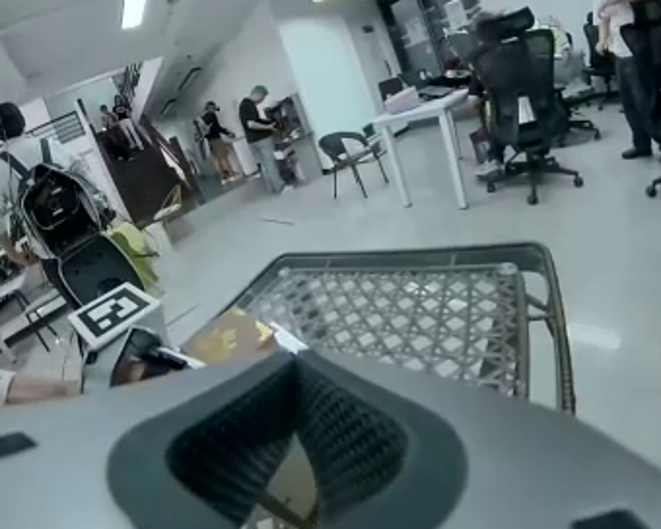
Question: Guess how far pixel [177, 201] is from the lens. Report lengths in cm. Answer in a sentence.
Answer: Looking through the camera, pixel [177, 201] is about 365.6 cm away.

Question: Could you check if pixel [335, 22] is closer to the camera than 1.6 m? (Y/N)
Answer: N

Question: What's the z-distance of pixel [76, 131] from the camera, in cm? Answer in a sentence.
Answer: The camera is separated from pixel [76, 131] by 531.0 cm.

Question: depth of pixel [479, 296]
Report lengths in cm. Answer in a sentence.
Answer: Pixel [479, 296] appears at a camera distance of 45.2 cm.

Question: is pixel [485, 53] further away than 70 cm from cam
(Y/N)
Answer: Y

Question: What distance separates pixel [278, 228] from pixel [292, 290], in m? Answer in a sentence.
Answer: The vector from pixel [278, 228] to pixel [292, 290] has a length of 2.321 m.

